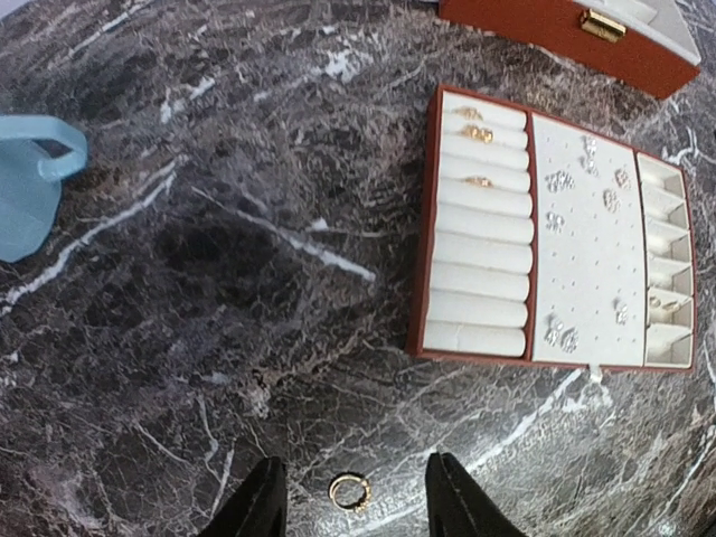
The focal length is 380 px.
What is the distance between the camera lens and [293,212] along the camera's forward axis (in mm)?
209

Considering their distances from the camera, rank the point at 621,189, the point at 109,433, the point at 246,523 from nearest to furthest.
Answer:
the point at 246,523, the point at 109,433, the point at 621,189

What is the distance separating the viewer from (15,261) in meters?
0.191

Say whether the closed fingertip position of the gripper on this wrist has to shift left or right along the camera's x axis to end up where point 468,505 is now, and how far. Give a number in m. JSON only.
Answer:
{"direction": "right", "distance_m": 0.021}

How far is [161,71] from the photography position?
0.220 metres

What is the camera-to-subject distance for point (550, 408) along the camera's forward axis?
7.85 inches

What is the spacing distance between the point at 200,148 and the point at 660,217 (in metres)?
0.321

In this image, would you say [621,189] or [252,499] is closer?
[252,499]

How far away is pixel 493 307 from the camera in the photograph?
18.6 centimetres

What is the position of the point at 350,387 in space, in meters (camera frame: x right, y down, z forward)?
(0.001, 0.062, 0.195)

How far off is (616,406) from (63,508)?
0.372 m

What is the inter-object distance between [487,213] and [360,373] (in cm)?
10.8

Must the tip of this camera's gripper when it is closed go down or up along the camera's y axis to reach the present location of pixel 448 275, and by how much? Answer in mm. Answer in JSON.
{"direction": "up", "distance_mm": 51}

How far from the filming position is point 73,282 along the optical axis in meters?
0.193

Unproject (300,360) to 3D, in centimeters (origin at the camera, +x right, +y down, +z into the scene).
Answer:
(-2.5, 4.8, 19.6)

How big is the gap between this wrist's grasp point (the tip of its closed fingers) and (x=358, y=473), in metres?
0.110

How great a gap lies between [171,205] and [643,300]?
0.961ft

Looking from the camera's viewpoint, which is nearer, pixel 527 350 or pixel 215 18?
pixel 527 350

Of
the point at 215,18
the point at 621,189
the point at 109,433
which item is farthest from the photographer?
the point at 215,18

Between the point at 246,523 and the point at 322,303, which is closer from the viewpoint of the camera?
the point at 246,523

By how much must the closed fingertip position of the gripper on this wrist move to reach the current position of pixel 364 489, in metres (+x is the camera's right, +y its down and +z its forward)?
(0.006, 0.065, 0.093)

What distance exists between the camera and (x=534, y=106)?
0.234 m

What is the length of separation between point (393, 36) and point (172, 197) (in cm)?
18.4

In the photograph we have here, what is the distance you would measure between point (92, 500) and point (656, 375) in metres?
0.387

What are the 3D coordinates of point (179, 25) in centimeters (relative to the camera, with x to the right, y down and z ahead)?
(-12.6, -18.3, 22.8)

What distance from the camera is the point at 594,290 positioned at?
189 mm

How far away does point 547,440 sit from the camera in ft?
0.643
